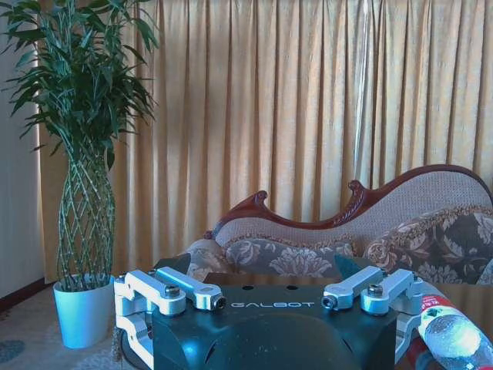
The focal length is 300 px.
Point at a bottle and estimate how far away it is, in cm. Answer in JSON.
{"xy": [457, 344], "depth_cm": 37.0}
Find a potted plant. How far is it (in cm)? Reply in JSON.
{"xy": [79, 80], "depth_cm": 158.1}
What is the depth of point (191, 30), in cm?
231.3
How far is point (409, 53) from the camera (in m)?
2.265
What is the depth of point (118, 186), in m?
2.418
